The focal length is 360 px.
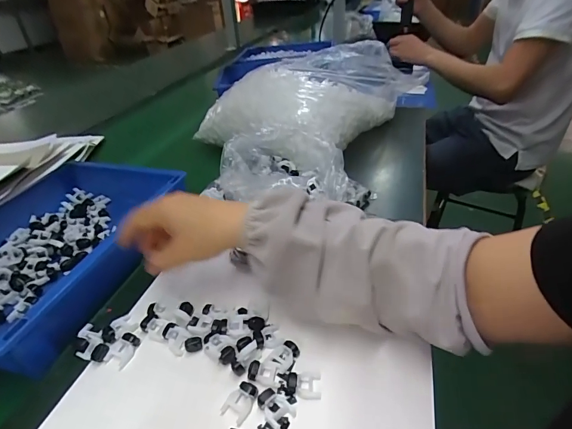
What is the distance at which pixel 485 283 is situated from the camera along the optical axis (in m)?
0.284

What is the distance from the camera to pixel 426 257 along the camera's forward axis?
0.306m

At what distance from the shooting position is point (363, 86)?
0.715m

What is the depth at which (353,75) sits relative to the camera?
27.56 inches

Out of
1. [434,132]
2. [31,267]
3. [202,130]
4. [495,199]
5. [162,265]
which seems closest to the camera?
[162,265]

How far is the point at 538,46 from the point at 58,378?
3.407 ft

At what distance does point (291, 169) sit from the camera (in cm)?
57.0

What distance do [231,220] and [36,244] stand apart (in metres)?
0.308

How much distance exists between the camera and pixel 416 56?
1.090 metres

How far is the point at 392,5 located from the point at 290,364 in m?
1.688

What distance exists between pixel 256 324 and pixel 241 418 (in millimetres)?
87

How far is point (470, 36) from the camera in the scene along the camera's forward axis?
1137 mm

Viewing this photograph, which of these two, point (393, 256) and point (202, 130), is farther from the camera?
point (202, 130)

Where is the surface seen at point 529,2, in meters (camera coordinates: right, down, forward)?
(0.544, -0.473, 0.797)

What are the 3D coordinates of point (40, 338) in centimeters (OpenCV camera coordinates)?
(-22.6, 11.4, 34.5)

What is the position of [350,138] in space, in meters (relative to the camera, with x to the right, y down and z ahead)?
(0.116, -0.135, 0.648)

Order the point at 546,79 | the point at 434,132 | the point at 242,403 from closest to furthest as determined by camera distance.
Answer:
the point at 242,403
the point at 546,79
the point at 434,132

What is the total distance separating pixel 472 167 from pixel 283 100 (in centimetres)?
69.6

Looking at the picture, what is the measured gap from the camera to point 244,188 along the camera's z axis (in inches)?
18.37

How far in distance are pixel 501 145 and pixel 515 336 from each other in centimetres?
87.7

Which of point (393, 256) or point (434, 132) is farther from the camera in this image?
point (434, 132)

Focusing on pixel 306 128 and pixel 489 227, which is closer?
pixel 306 128

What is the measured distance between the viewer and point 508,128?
98.5 centimetres
